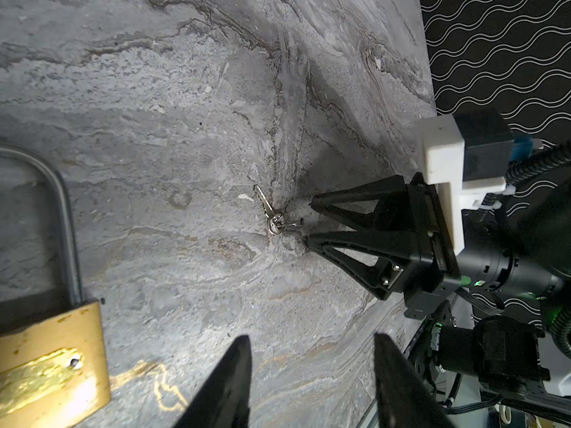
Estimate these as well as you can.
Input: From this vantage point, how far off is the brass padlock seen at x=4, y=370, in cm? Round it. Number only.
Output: 12
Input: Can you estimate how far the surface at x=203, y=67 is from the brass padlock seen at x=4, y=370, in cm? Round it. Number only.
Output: 18
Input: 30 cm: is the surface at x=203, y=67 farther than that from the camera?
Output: no
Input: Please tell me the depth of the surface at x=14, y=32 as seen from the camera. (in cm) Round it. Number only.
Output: 14
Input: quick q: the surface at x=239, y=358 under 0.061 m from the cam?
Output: no
